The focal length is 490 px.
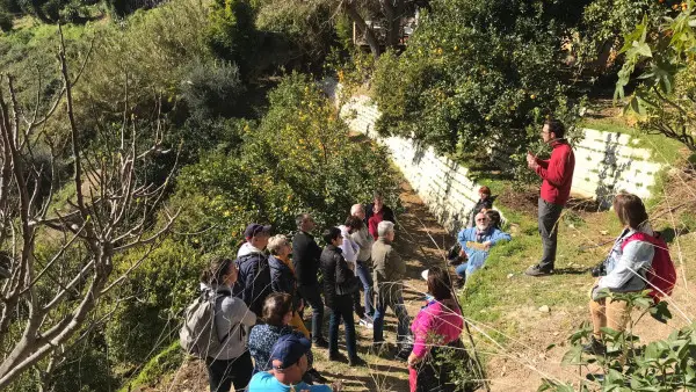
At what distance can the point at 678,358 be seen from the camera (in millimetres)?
1440

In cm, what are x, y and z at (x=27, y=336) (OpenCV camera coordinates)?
(-151, 66, 229)

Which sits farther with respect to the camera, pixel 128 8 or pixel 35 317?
pixel 128 8

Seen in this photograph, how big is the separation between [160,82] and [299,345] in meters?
19.6

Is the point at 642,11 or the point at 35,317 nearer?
the point at 35,317

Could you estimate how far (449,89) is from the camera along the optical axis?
1028 centimetres

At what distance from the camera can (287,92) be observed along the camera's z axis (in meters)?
15.8

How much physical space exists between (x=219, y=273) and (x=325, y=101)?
1109 centimetres

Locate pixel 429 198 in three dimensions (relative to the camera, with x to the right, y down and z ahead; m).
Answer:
(2.02, 0.07, 12.04)

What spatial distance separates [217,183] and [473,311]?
544 centimetres

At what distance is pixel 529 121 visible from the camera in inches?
365

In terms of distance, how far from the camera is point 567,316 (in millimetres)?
5047

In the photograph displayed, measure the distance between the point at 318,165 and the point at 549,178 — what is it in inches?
225

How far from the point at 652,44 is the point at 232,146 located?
1624 cm

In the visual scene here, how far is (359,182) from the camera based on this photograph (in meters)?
9.59

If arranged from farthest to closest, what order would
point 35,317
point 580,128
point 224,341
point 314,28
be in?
point 314,28
point 580,128
point 224,341
point 35,317

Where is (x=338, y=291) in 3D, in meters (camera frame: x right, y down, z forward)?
(-0.10, 0.98, 4.99)

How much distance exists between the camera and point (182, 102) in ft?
67.9

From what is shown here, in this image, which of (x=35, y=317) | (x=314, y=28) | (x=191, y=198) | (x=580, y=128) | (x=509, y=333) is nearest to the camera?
(x=35, y=317)

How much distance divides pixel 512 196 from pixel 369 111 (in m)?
9.30

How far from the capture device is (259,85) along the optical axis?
78.6 feet

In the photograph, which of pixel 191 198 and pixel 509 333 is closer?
pixel 509 333

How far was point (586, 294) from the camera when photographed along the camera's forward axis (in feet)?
17.9
